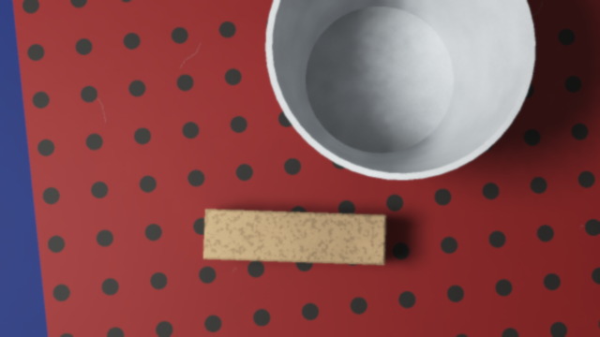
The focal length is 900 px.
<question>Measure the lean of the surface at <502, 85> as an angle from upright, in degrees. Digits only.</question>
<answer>9</answer>
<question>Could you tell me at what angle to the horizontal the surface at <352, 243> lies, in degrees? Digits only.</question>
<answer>0</answer>
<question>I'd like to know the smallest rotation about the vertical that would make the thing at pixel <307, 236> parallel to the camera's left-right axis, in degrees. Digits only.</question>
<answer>2</answer>
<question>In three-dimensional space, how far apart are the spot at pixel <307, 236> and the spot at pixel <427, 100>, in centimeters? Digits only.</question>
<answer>9</answer>
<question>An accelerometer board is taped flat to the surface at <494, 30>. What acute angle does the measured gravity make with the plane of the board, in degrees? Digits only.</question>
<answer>10</answer>
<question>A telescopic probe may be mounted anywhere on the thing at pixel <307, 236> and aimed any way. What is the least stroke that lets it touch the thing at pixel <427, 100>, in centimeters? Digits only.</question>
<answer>2</answer>
